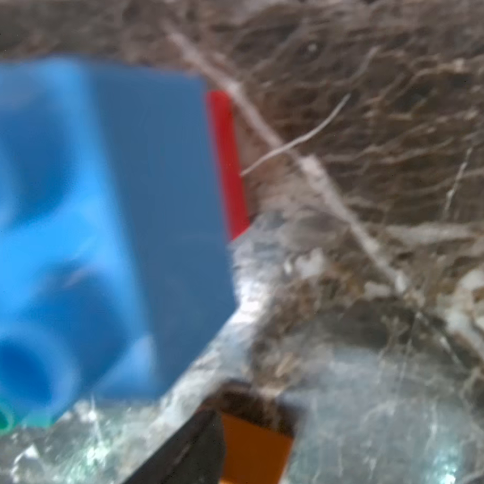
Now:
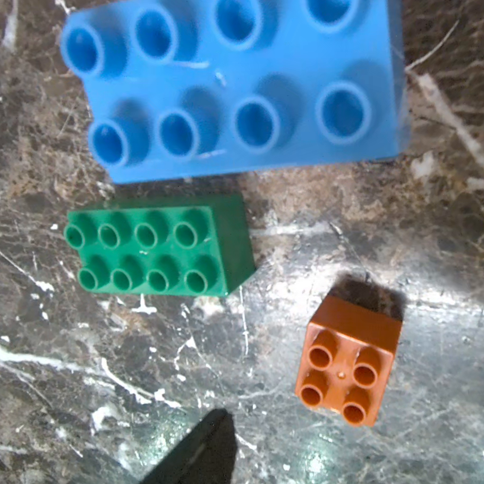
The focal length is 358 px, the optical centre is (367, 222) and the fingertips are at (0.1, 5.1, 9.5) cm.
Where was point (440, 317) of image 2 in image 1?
[338, 434]
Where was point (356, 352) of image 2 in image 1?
out of view
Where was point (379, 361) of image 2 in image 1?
out of view
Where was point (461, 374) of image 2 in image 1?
out of view
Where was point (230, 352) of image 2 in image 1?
[84, 464]
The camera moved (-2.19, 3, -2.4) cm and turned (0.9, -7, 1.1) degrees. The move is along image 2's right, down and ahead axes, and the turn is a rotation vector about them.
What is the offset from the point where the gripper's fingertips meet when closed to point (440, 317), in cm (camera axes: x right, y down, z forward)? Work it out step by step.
In image 1: (338, 434)
Lens distortion: small
Corrected for the turn = (338, 434) rotated by (-0.9, 7, -1.1) degrees = (386, 441)
Parallax in y = 441 - 317 = 124 px
Pixels from centre = 441 - 222 = 219 px
Depth = (focal length * move down - pixels from centre * move ahead) / parallax = (358 * 3 - 219 * (-2.4)) / 124 = (1074 - (-525.6)) / 124 = 1599.6 / 124 = 12.9 cm
Right of the camera: about 2.7 cm
Down from the camera: about 3.2 cm
Offset = (right, down, depth) - fingertips = (2.7, 3.2, 12.9) - (0.1, 5.1, 9.5) = (2.6, -1.9, 3.4) cm
Would closing now pinch that exact spot? no
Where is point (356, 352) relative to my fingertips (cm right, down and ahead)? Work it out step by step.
In image 1: out of view, so can't triangulate
Estimated depth: about 12.4 cm
Right of the camera: about -0.4 cm
Down from the camera: about 4.2 cm
Offset = (right, down, depth) - fingertips = (-0.4, 4.2, 12.4) - (0.1, 5.1, 9.5) = (-0.5, -0.9, 2.9) cm
Would closing now pinch that exact spot? no
